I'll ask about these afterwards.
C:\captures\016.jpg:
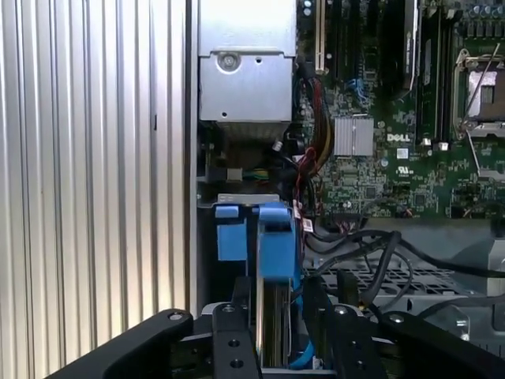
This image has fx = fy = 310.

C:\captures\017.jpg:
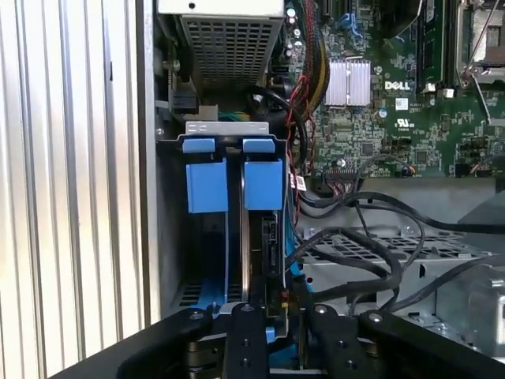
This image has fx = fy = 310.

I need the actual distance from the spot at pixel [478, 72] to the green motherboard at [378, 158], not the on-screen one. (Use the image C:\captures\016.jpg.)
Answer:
I get 14.9 centimetres.
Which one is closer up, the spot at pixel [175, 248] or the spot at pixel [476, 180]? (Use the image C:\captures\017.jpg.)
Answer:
The spot at pixel [175, 248] is closer.
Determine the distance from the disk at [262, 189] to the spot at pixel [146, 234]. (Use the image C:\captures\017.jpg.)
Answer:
Approximately 6.4 centimetres.
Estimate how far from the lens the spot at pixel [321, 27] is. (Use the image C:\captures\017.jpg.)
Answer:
I'd say 30.2 centimetres.
